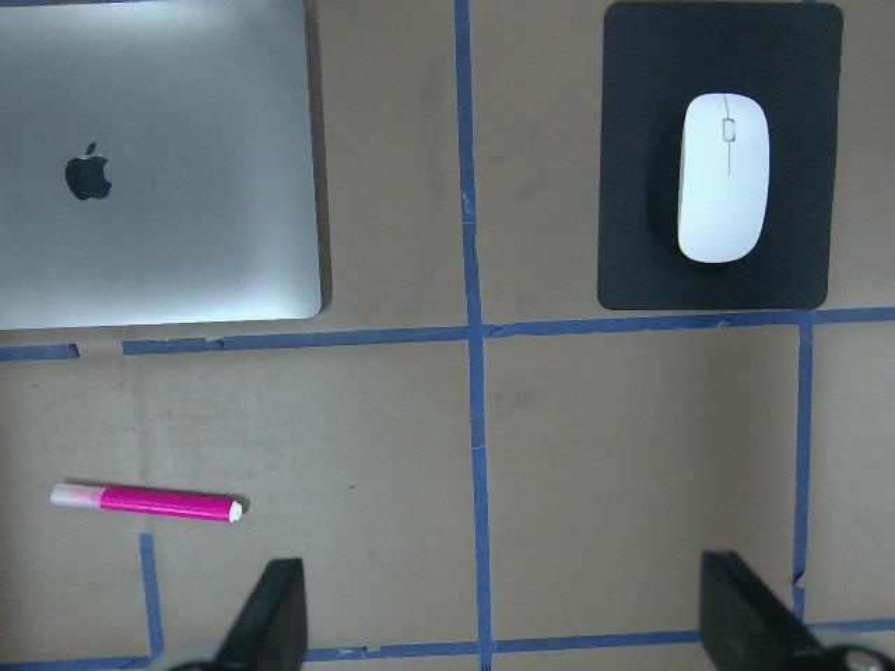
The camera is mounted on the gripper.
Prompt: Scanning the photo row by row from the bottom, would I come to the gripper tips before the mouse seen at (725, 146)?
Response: Yes.

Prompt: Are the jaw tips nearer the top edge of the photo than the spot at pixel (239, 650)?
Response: Yes.

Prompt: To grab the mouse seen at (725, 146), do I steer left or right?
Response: I'd say right.

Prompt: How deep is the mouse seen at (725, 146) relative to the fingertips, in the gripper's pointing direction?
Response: Roughly 29.0 cm.

